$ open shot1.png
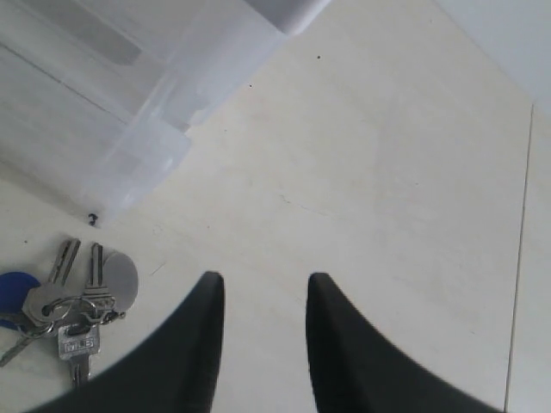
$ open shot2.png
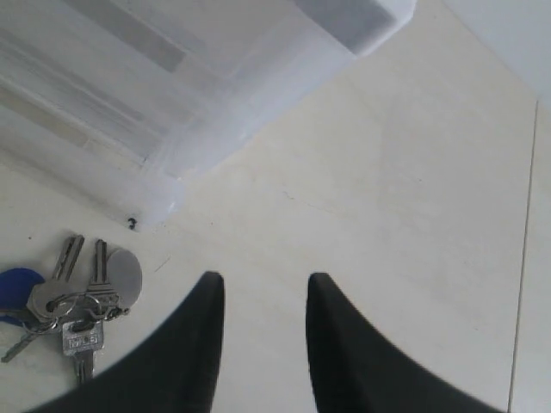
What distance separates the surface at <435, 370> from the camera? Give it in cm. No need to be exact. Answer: In this image, the depth of the surface at <435, 370> is roughly 41 cm.
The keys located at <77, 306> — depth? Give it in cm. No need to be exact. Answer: The keys located at <77, 306> appear at a camera distance of 27 cm.
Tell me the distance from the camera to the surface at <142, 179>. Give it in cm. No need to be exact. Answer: The depth at the surface at <142, 179> is 32 cm.
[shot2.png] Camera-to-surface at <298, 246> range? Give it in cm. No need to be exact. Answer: From where the picture was taken, the surface at <298, 246> is about 37 cm away.
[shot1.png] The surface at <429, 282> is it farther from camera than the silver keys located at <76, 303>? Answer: yes
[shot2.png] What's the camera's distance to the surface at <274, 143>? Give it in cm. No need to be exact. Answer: As far as I can tell, the surface at <274, 143> is 39 cm from the camera.
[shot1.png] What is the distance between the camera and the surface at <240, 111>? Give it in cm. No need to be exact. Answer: The camera is separated from the surface at <240, 111> by 38 cm.
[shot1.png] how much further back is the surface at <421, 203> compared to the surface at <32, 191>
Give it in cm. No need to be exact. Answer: Relative to the surface at <32, 191>, the surface at <421, 203> is further back by 20 cm.
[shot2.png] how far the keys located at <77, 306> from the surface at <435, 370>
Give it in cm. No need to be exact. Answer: Straight-line distance, the keys located at <77, 306> to the surface at <435, 370>: 33 cm.
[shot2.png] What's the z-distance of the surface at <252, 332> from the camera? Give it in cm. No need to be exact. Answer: The camera is separated from the surface at <252, 332> by 33 cm.
